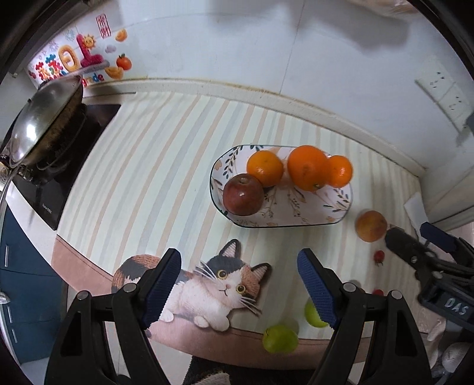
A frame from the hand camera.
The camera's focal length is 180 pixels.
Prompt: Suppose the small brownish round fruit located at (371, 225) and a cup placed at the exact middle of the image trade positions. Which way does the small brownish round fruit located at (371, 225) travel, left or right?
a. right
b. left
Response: b

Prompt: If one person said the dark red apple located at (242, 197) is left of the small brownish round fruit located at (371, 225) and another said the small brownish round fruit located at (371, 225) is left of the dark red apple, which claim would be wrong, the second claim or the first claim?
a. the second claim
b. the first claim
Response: a

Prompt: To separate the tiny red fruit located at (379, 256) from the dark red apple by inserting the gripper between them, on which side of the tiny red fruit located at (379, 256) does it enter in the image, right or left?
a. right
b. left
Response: b

